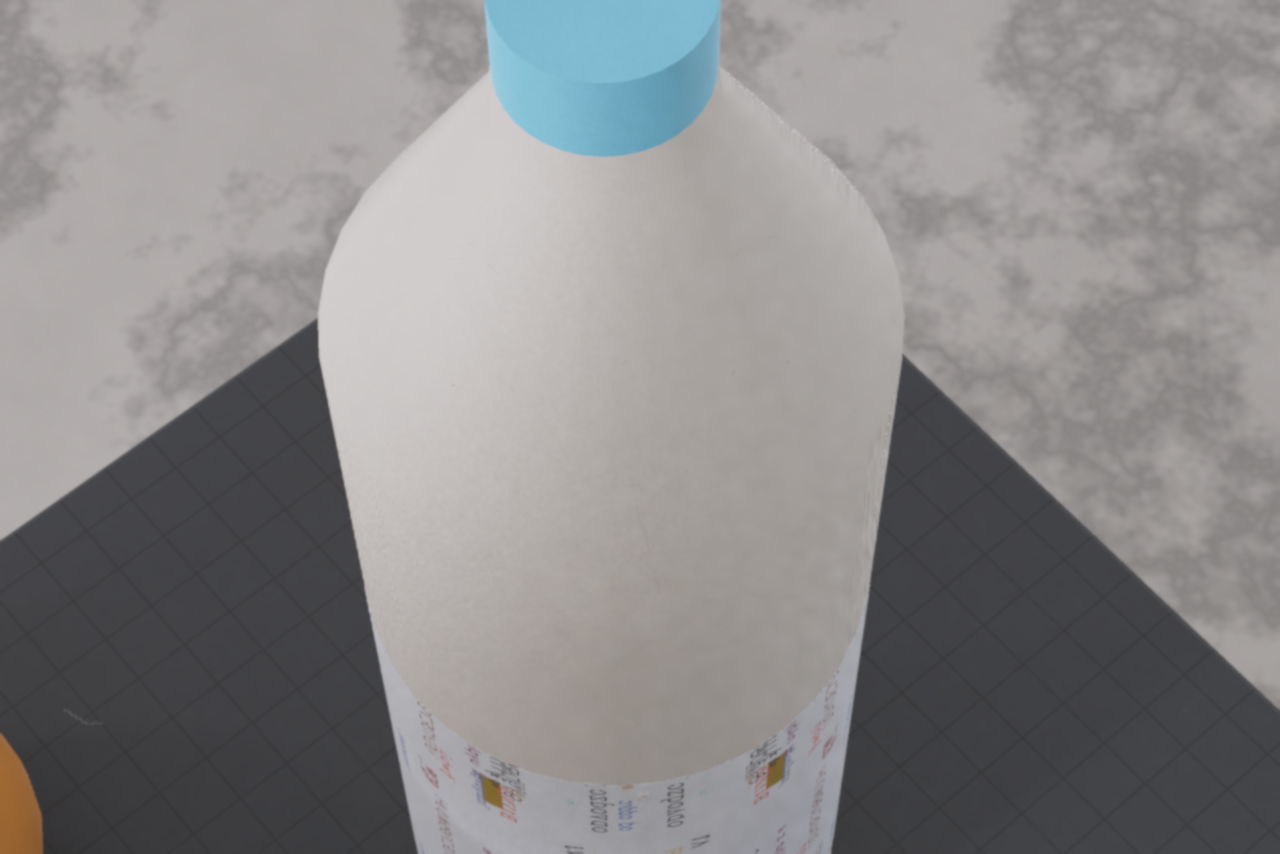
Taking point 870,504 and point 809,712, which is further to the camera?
point 809,712

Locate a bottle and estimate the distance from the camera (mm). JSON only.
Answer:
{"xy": [614, 445], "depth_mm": 397}

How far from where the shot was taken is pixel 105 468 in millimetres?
685

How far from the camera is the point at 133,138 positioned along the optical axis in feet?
5.521

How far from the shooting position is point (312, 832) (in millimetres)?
638

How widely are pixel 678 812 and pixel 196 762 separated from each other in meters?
0.189

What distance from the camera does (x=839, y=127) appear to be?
1.684 m

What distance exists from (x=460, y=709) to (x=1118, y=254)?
1.217m

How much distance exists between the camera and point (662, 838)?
0.499m

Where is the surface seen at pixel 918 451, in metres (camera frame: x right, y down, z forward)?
(0.066, 0.006, 0.685)

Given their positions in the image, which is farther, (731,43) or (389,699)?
(731,43)

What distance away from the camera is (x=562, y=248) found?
1.252 feet

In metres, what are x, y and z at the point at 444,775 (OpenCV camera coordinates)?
(-0.034, 0.061, 0.505)

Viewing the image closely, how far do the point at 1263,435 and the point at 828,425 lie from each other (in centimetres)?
121.1

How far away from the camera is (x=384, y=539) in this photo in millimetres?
436

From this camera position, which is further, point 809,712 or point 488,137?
point 809,712

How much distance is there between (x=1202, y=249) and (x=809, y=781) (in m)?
1.172

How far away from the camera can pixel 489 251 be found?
38.8cm
